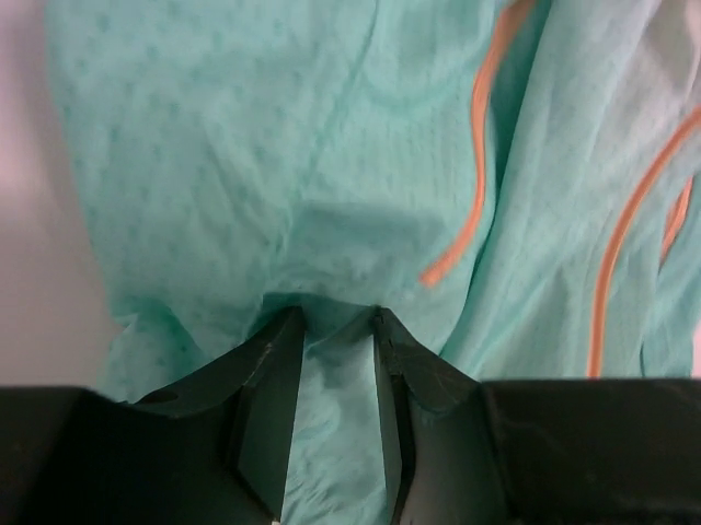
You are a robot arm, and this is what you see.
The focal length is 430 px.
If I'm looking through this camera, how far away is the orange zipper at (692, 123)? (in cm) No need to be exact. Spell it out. Twenty centimetres
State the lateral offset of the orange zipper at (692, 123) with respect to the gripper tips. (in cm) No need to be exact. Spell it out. Right by seventeen centimetres
